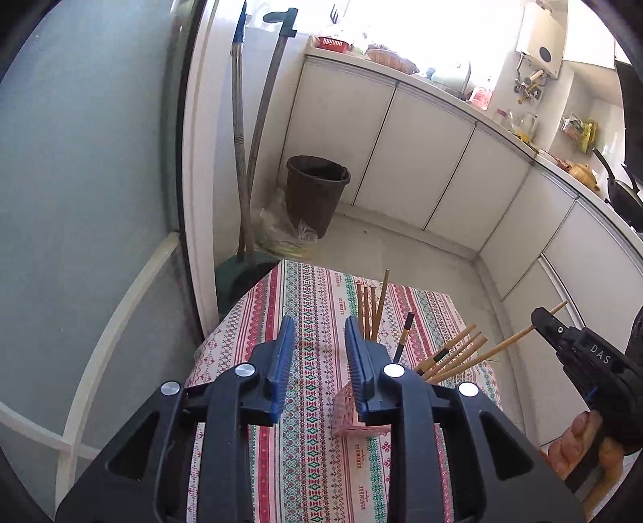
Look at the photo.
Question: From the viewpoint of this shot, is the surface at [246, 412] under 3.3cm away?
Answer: no

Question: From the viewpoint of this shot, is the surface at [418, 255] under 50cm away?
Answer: no

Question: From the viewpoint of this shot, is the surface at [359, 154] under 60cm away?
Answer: no

